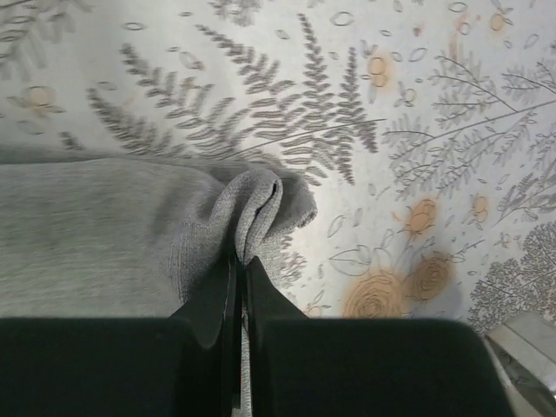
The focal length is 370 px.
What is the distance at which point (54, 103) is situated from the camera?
0.121m

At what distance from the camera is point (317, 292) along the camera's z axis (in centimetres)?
18.8

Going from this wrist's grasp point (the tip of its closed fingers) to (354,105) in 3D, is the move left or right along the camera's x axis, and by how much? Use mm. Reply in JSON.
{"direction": "right", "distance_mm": 49}

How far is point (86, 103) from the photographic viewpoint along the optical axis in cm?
12.5

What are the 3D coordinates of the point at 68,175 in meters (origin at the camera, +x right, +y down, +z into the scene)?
(-0.073, -0.012, 0.124)

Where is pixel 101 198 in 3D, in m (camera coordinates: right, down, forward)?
(-0.064, -0.004, 0.130)

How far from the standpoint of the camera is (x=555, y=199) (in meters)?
0.258

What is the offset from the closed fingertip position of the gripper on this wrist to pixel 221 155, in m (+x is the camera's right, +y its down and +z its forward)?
(-0.009, -0.042, 0.003)

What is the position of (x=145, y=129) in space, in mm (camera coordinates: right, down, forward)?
(-50, -30, 136)

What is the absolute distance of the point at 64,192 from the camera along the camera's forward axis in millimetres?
124

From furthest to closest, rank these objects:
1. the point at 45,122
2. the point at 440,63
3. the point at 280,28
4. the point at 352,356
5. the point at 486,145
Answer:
the point at 486,145
the point at 440,63
the point at 280,28
the point at 45,122
the point at 352,356

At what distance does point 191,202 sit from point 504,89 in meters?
0.185

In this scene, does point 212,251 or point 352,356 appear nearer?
point 352,356

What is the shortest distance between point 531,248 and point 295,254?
179 mm

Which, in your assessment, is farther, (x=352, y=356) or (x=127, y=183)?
(x=127, y=183)

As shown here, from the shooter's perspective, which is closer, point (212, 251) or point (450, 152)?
point (212, 251)

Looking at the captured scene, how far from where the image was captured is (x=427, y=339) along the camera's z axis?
3.4 centimetres

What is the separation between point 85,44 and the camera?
122mm

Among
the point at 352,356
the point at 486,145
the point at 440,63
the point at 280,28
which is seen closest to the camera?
the point at 352,356

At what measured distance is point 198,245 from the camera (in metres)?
0.132

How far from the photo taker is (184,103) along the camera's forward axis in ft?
0.461

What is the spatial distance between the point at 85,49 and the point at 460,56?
0.574 ft

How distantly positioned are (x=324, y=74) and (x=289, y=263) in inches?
3.40

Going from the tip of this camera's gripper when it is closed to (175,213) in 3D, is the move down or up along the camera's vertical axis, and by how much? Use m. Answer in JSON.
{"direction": "up", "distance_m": 0.019}

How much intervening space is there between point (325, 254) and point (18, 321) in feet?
0.526

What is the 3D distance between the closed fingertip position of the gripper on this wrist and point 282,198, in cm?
3.4

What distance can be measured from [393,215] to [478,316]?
109 millimetres
